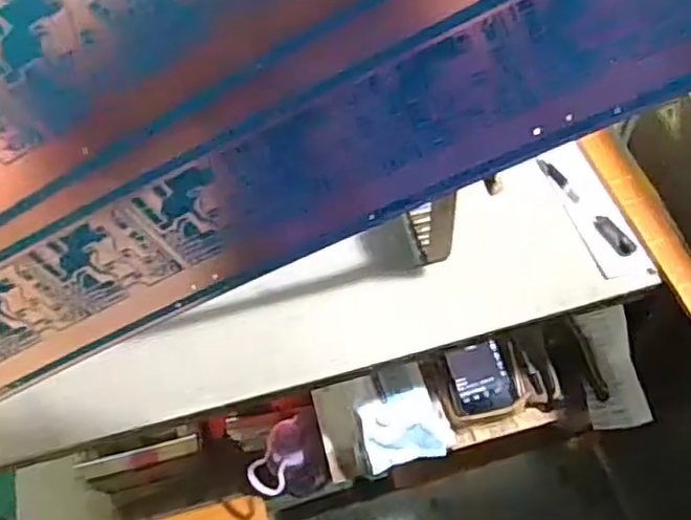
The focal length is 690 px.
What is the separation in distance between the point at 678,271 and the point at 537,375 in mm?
259

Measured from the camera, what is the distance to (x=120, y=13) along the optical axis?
21.5 centimetres

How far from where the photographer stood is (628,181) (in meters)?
0.740

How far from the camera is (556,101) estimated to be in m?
0.244

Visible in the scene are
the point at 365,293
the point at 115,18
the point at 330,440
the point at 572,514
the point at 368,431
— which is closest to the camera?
the point at 115,18

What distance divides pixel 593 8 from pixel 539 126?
0.147 ft

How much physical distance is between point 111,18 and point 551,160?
2.069ft

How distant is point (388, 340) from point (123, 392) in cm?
26.9

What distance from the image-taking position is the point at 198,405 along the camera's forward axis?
68.1cm

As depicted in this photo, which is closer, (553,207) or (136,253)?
(136,253)

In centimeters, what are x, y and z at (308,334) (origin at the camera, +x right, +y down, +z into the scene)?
(-3.9, 7.8, 71.9)

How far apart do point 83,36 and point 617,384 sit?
31.38 inches

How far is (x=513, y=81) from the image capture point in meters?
0.238

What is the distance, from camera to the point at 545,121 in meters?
0.250

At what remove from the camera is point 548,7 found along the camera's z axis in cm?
22.1

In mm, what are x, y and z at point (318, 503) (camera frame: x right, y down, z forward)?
(-42, 385, 1092)

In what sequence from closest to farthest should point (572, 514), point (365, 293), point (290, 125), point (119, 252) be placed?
point (290, 125) → point (119, 252) → point (365, 293) → point (572, 514)

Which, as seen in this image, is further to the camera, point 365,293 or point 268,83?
point 365,293

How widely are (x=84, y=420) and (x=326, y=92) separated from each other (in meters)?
0.518

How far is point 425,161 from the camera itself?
0.262 meters

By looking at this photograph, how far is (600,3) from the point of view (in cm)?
21.9

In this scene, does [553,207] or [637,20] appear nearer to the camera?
[637,20]

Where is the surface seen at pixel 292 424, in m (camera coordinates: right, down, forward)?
(-0.074, 0.231, 0.973)
